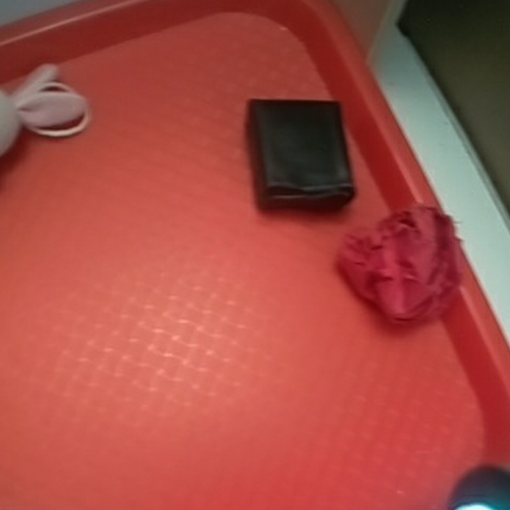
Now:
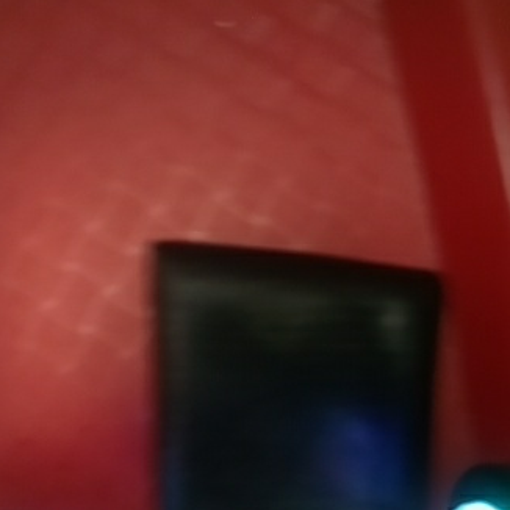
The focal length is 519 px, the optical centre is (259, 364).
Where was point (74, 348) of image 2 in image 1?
[214, 168]
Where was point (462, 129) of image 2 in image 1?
[336, 73]
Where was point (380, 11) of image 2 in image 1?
[301, 50]
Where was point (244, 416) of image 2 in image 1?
[286, 143]
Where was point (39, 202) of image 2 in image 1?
[194, 122]
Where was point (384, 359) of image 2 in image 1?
[324, 123]
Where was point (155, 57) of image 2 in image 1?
[227, 73]
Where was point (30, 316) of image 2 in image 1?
[196, 159]
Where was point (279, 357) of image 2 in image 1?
[292, 126]
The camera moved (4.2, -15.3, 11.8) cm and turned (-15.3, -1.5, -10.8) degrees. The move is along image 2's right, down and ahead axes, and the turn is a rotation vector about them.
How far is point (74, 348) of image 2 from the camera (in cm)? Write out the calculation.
Match in image 1: (214, 168)
Lens distortion: small
Corrected for the turn = (214, 168) rotated by (15.3, 1.5, 10.8) degrees = (279, -17)
Shift in y = -17 - 348 = -365 px
Pixels from centre = -17 - 364 = -381 px
Depth = (focal length * move down - pixels from centre * move ahead) / shift = (519 * (-15.3) - (-381) * 11.8) / (-365) = (-7940.7 - (-4495.8)) / (-365) = -3444.9 / (-365) = 9.4 cm
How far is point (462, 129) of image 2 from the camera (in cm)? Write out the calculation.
Match in image 1: (336, 73)
Lens distortion: too large to triangulate
Depth by eye: about 8.3 cm
